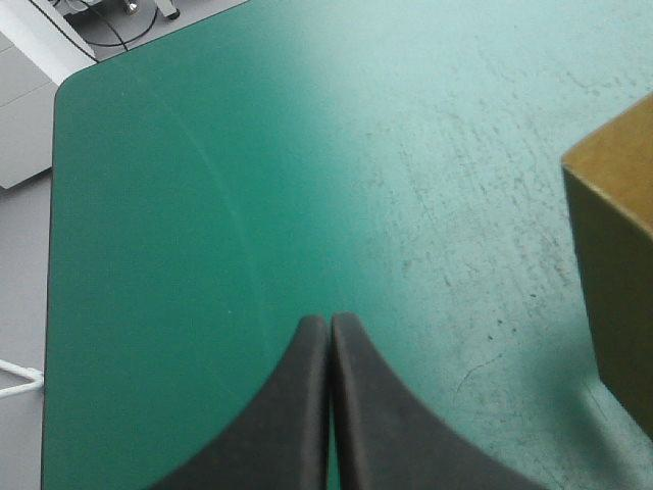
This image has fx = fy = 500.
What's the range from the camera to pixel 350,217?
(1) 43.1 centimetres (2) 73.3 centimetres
1
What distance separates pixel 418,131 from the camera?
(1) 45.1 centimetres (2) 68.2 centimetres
1
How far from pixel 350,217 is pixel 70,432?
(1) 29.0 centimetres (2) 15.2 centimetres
1
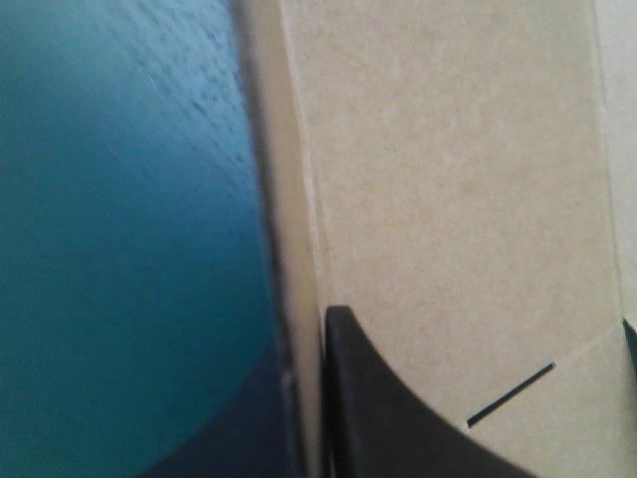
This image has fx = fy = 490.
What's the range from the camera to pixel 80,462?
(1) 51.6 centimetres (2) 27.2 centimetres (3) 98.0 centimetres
2
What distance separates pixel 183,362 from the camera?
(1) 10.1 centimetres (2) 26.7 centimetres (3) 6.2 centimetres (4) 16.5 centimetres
2
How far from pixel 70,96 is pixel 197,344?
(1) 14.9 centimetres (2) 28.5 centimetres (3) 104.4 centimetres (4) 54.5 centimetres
1
